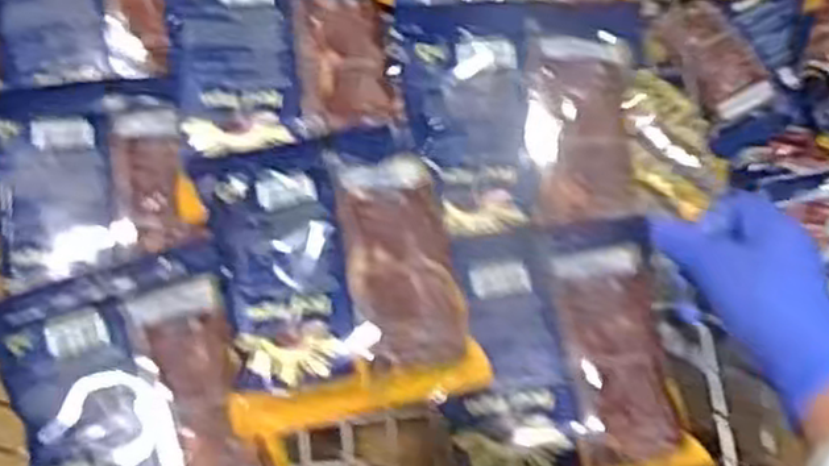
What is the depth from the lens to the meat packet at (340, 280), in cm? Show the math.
Edges: (313, 137), (369, 411)
Real span across the line of sight ~ 16.2 cm
Apparent span = sqrt((369 - 313)**2 + (411 - 137)**2) = 280 px
Focal length ~ 1020 px
Distance = focal length * real span / apparent span = 1020 * 16.2 / 280 = 59.0 cm
